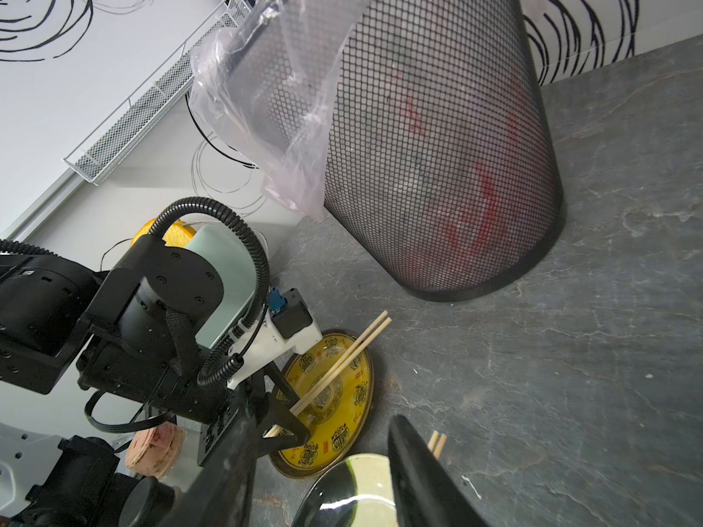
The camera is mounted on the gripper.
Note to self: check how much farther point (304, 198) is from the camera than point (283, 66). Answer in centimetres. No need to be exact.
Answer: Around 8 cm
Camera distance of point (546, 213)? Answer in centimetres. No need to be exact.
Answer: Around 26 cm
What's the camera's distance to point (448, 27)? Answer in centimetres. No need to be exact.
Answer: Around 17 cm
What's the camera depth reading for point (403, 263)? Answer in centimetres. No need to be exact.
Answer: Around 28 cm
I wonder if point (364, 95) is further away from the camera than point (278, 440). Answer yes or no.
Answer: No
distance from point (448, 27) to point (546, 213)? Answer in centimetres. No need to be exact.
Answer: Around 17 cm
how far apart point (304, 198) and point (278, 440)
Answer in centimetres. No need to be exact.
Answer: Around 22 cm
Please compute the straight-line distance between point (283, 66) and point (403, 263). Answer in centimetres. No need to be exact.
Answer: Around 18 cm
